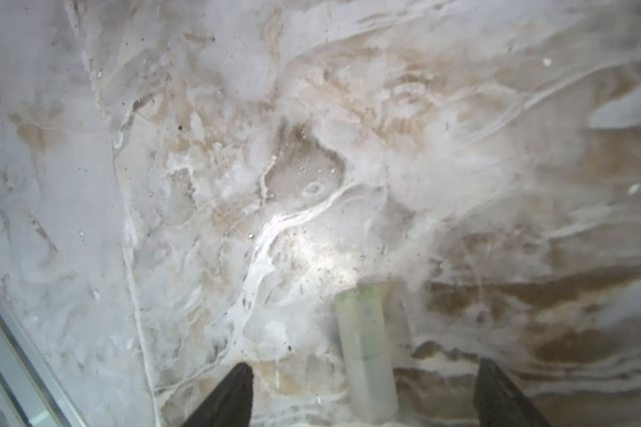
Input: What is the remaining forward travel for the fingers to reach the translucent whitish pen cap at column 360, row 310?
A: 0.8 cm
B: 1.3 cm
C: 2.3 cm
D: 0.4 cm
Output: C
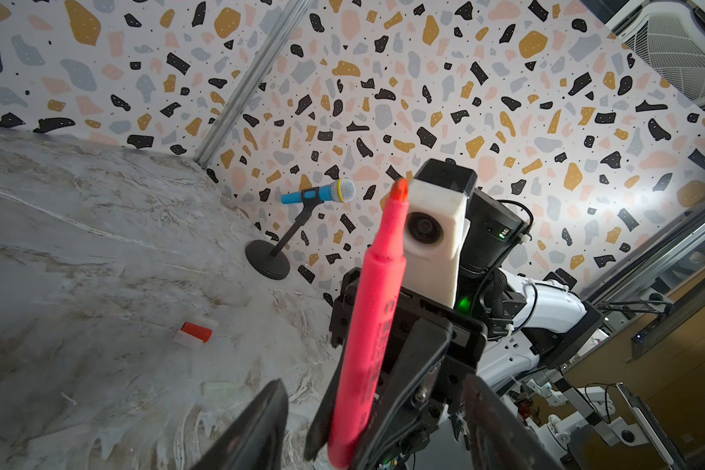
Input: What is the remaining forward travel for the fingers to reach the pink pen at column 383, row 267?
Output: 1.4 cm
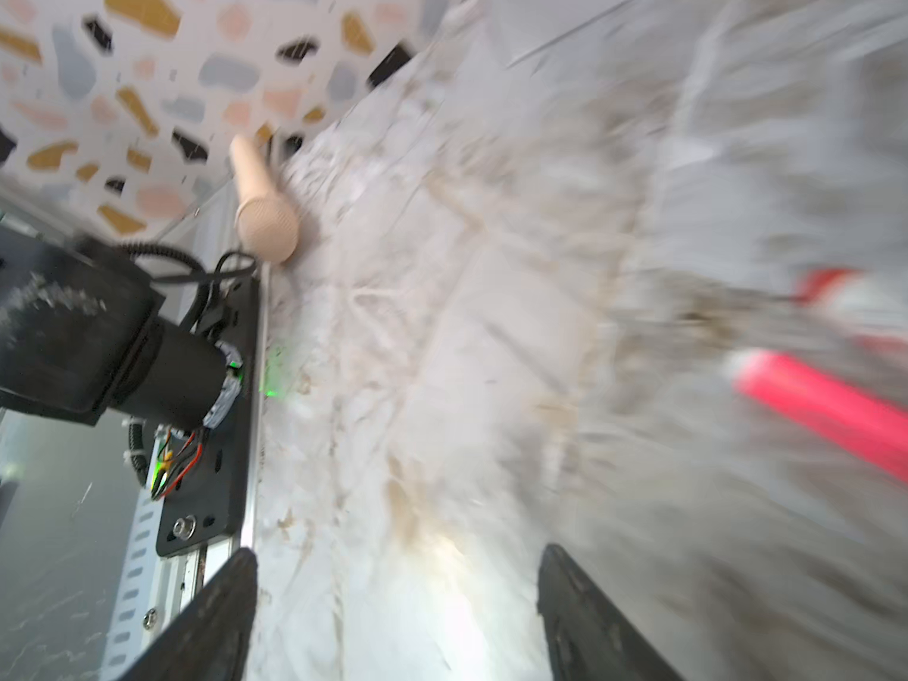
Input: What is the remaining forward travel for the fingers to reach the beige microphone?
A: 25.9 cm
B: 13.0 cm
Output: A
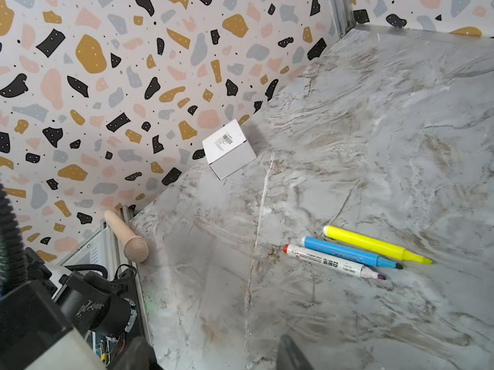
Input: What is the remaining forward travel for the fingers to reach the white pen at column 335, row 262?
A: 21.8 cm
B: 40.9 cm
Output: A
